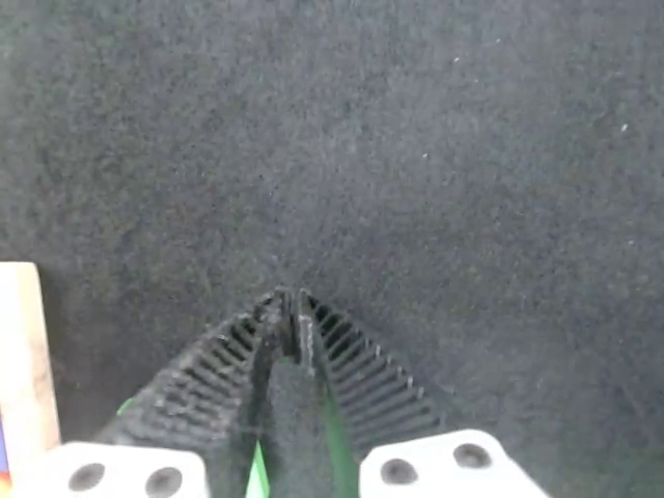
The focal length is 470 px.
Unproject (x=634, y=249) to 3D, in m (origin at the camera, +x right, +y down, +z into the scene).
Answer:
(0.083, 0.002, 0.127)

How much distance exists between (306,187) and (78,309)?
0.07 metres

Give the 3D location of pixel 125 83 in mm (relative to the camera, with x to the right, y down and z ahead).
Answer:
(-52, -41, 122)

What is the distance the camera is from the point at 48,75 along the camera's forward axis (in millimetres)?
122

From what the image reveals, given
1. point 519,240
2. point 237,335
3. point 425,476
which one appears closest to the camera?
point 425,476

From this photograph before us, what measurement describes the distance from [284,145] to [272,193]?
1.3 centimetres

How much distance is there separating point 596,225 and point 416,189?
4.9 cm

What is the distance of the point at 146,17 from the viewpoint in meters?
0.12

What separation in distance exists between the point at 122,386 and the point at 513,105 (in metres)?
0.13

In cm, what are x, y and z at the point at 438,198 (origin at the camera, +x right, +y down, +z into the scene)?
(3.0, -1.1, 12.5)

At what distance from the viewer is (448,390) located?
0.13 meters

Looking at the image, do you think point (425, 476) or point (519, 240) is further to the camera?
point (519, 240)

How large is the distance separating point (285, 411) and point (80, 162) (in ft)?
0.29

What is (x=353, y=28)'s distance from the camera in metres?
0.12

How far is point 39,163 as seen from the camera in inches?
4.93

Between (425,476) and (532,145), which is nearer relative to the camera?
(425,476)

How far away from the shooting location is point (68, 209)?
12.7 centimetres

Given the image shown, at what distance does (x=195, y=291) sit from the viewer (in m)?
0.13

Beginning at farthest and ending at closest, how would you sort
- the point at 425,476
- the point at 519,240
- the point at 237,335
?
the point at 519,240 → the point at 237,335 → the point at 425,476

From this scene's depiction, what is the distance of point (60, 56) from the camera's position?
12.1 centimetres

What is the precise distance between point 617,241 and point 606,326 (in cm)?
2.4

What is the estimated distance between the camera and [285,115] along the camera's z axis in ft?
0.40
